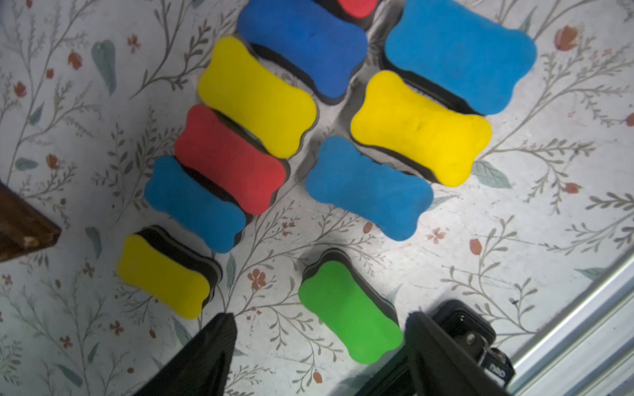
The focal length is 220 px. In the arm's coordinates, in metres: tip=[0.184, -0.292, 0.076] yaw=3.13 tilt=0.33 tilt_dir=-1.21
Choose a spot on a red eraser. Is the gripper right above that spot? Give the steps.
Red eraser: at (247, 172)
Where the gripper would land: (326, 268)
Error right in the image ≈ -0.048 m
Error up in the image ≈ 0.057 m
Image right, in the arm's axes = (cos(yaw), sin(yaw)) = (cos(3.13), sin(3.13)) = (-1.000, 0.012)
Image up, in the arm's axes = (-sin(yaw), cos(yaw)) = (-0.012, -1.000)
Move = error right · image right + error up · image up = -0.048 · (-1.000, 0.012) + 0.057 · (-0.012, -1.000) = (0.047, -0.058) m
Target = tip + move = (0.184, -0.292) + (0.047, -0.058) = (0.231, -0.350) m
Length of the move = √(0.047² + (-0.058)²) = 0.075 m
Lined up (within 0.02 m)? 0.075 ≥ 0.02, so no
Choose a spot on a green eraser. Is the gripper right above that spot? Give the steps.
Green eraser: at (335, 293)
Where the gripper would land: (326, 268)
Error right in the image ≈ 0.006 m
Error up in the image ≈ -0.016 m
Image right, in the arm's axes = (cos(yaw), sin(yaw)) = (cos(3.13), sin(3.13)) = (-1.000, 0.012)
Image up, in the arm's axes = (-sin(yaw), cos(yaw)) = (-0.012, -1.000)
Move = error right · image right + error up · image up = 0.006 · (-1.000, 0.012) + (-0.016) · (-0.012, -1.000) = (-0.006, 0.016) m
Target = tip + move = (0.184, -0.292) + (-0.006, 0.016) = (0.178, -0.276) m
Length of the move = √((-0.006)² + 0.016²) = 0.017 m
Lined up (within 0.02 m)? 0.017 < 0.02, so yes
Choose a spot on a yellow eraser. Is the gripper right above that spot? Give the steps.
Yellow eraser: at (401, 122)
Where the gripper would land: (326, 268)
Error right in the image ≈ 0.040 m
Error up in the image ≈ 0.082 m
Image right, in the arm's axes = (cos(yaw), sin(yaw)) = (cos(3.13), sin(3.13)) = (-1.000, 0.012)
Image up, in the arm's axes = (-sin(yaw), cos(yaw)) = (-0.012, -1.000)
Move = error right · image right + error up · image up = 0.040 · (-1.000, 0.012) + 0.082 · (-0.012, -1.000) = (-0.041, -0.082) m
Target = tip + move = (0.184, -0.292) + (-0.041, -0.082) = (0.143, -0.374) m
Length of the move = √((-0.041)² + (-0.082)²) = 0.092 m
Lined up (within 0.02 m)? 0.092 ≥ 0.02, so no
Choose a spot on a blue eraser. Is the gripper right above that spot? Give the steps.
Blue eraser: at (362, 186)
Where the gripper would land: (326, 268)
Error right in the image ≈ 0.020 m
Error up in the image ≈ 0.050 m
Image right, in the arm's axes = (cos(yaw), sin(yaw)) = (cos(3.13), sin(3.13)) = (-1.000, 0.012)
Image up, in the arm's axes = (-sin(yaw), cos(yaw)) = (-0.012, -1.000)
Move = error right · image right + error up · image up = 0.020 · (-1.000, 0.012) + 0.050 · (-0.012, -1.000) = (-0.021, -0.050) m
Target = tip + move = (0.184, -0.292) + (-0.021, -0.050) = (0.163, -0.342) m
Length of the move = √((-0.021)² + (-0.050)²) = 0.054 m
Lined up (within 0.02 m)? 0.054 ≥ 0.02, so no
